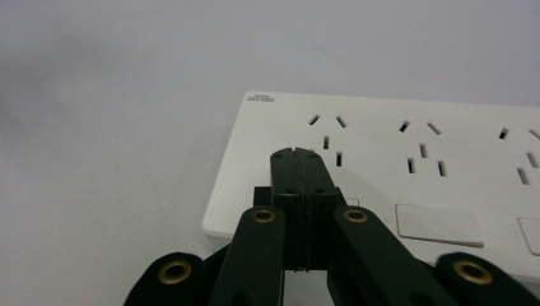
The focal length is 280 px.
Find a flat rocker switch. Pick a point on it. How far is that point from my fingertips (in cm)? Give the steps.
Where the fingertips would meet: at (291, 168), depth ≈ 11.2 cm
Flat rocker switch: at (438, 225), depth ≈ 10.5 cm
Forward = object depth − fingertip depth = 10.5 − 11.2 = -0.7 cm
Right of the fingertips ≈ 5.6 cm
Down from the fingertips ≈ 2.1 cm
Distance = √(forward² + right² + down²) = √((-0.7)² + 5.6² + 2.1²) = 6.0 cm
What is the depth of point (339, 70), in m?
0.201
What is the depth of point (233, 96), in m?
0.195
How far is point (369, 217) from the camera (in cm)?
7.0
